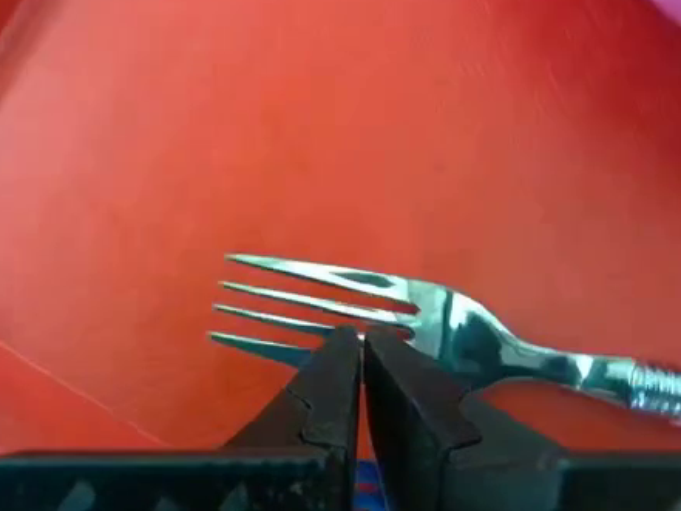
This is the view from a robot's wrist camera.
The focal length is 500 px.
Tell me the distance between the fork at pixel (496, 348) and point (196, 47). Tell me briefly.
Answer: Best guess: 12.5 cm.
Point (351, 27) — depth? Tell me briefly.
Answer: 15.2 cm or so.
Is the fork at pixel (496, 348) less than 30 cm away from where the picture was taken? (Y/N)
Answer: Y.
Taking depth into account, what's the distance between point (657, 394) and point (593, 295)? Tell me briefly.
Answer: Roughly 2.8 cm.
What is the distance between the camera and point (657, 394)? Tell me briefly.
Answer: About 12.8 cm from the camera.
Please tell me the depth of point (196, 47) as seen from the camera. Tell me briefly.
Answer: 15.4 cm.
